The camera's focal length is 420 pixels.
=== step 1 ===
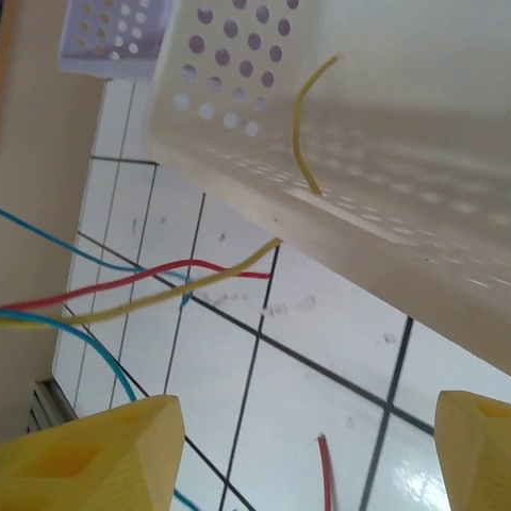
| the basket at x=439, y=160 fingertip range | 5.3 inches |
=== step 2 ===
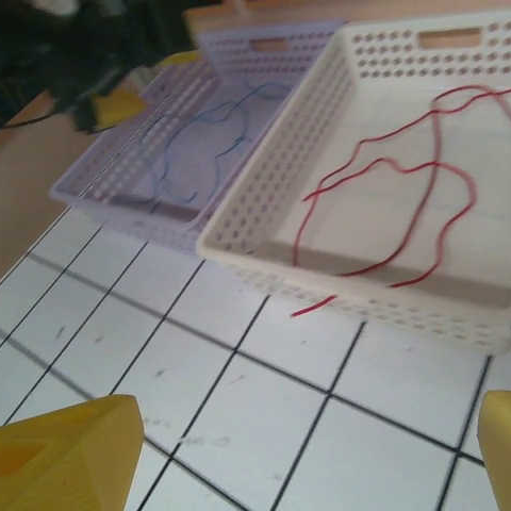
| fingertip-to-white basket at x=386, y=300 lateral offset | 2.1 inches right |
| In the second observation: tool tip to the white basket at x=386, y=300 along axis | 6.7 inches |
